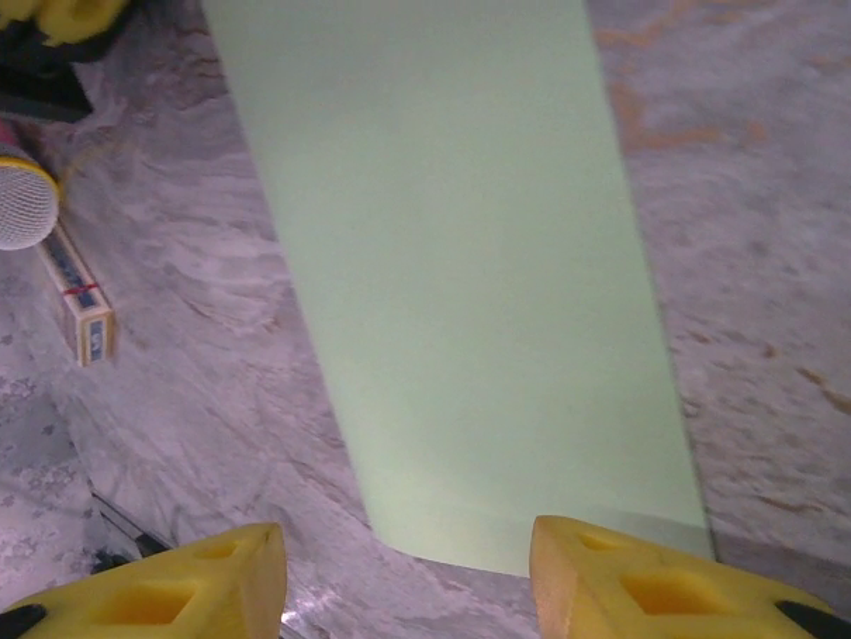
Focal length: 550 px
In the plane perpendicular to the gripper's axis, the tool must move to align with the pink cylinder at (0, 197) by 20.3 cm left and 1.9 cm up.
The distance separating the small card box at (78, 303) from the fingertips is 28.8 cm.
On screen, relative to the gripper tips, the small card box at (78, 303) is higher.
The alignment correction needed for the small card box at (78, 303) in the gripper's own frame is 18.4 cm left and 4.1 cm down.
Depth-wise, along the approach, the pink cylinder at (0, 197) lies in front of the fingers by 20.9 cm.
